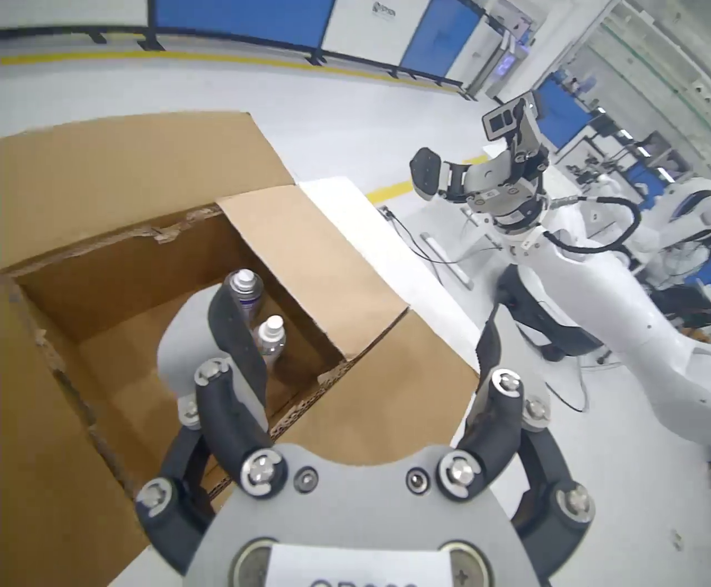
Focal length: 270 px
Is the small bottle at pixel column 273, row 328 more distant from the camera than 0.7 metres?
no
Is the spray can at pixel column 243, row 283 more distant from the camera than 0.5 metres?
no
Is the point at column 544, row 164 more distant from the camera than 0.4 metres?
no
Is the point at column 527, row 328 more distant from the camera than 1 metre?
yes
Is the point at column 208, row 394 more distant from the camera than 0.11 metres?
no
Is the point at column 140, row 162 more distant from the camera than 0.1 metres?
yes
